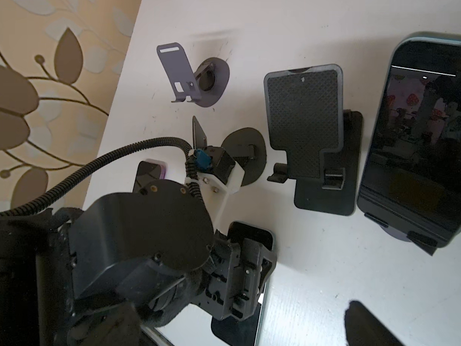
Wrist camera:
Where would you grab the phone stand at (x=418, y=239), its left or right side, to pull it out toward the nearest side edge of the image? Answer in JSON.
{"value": "right"}
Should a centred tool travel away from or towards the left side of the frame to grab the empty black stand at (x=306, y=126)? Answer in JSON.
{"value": "away from"}
